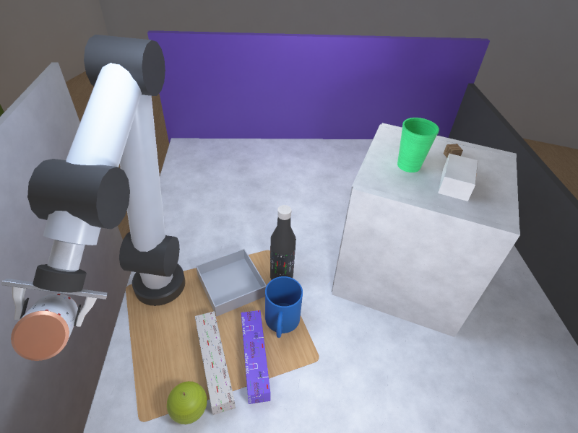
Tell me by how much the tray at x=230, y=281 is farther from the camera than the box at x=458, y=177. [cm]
27.0 cm
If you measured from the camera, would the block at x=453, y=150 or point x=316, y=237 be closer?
the block at x=453, y=150
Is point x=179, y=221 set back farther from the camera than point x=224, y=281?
yes
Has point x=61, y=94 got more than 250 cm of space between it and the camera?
no
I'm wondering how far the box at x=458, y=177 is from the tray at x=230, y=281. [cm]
58.1 cm
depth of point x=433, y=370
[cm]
84.9 cm
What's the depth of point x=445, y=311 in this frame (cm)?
86.6 cm
